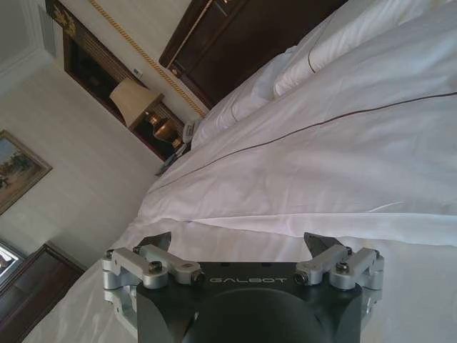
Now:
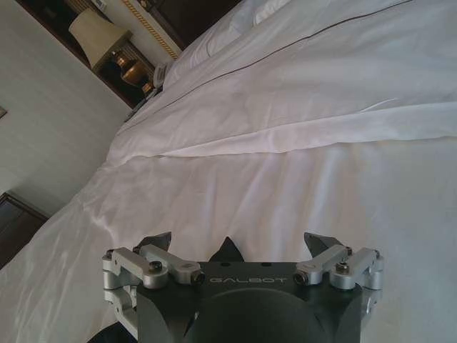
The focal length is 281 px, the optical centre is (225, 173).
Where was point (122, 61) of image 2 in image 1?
[154, 120]
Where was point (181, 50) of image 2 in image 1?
[208, 109]
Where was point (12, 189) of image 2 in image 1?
[51, 239]
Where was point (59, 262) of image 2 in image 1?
[91, 326]
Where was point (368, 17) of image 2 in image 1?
[373, 112]
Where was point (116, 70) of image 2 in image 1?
[149, 128]
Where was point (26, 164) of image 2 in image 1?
[65, 216]
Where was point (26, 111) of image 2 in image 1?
[68, 166]
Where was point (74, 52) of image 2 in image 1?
[113, 112]
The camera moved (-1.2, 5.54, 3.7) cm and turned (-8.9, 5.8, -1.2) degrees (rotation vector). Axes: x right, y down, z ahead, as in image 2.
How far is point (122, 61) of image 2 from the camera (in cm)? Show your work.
Same point in image 1: (154, 120)
Lens distortion: small
With the camera's turn undone = (154, 120) rotated by (8.9, -5.8, 1.2) degrees = (121, 69)
Shift in y = 69 - 61 = 8 px, too small to triangulate
Depth ≈ 220.0 cm
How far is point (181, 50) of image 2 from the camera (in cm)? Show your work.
Same point in image 1: (208, 109)
Lens distortion: small
With the camera's turn undone = (208, 109) rotated by (8.9, -5.8, 1.2) degrees = (179, 59)
Shift in y = 59 - 50 = 9 px, too small to triangulate
Depth ≈ 195.5 cm
